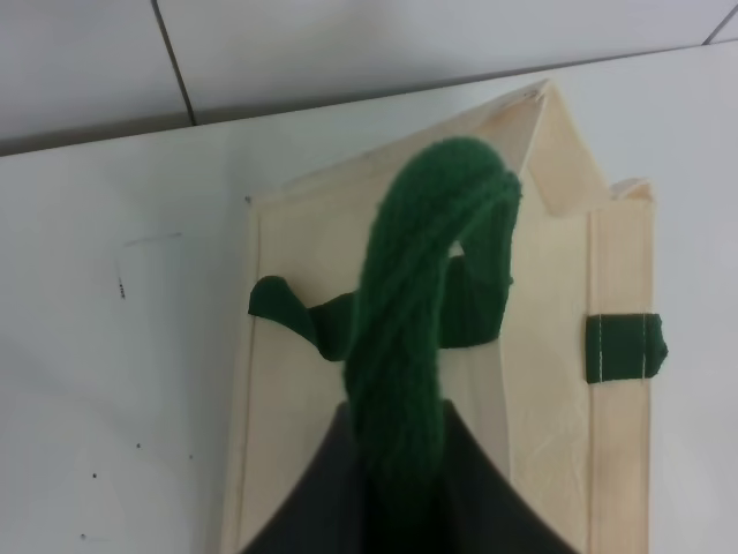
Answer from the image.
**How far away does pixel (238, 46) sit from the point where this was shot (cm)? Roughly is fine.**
44 centimetres

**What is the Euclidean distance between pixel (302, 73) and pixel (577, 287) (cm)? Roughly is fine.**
24 centimetres

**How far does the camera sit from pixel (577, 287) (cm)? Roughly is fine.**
47 centimetres

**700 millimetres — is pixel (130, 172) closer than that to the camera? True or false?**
true

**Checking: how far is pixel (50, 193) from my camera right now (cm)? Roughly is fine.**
48 centimetres

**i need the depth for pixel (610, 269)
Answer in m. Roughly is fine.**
0.48 metres

